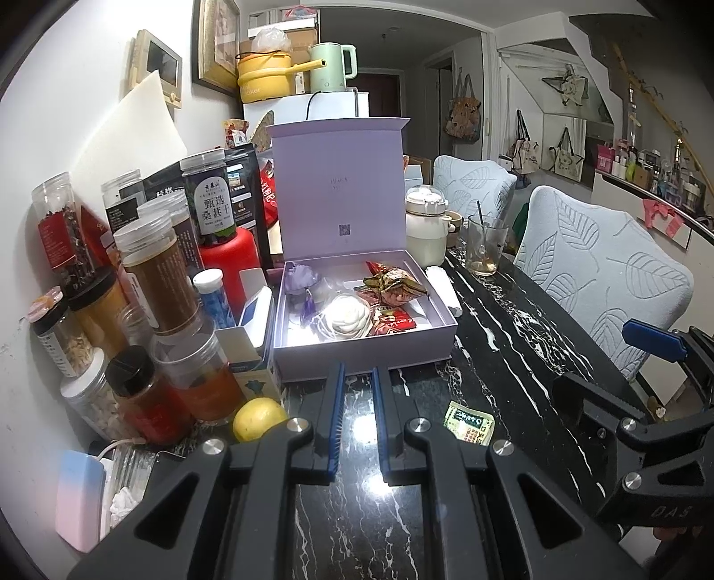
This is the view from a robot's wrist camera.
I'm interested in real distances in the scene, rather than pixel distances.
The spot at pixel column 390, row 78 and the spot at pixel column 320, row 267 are 3920 millimeters apart.
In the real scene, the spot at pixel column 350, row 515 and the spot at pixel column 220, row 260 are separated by 307 millimeters, point to point.
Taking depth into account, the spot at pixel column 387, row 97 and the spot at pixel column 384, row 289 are 3907 millimeters apart.
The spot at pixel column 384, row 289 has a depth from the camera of 389 millimeters.
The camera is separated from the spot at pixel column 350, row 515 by 187 millimeters.
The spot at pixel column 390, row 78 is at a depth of 2866 millimeters.
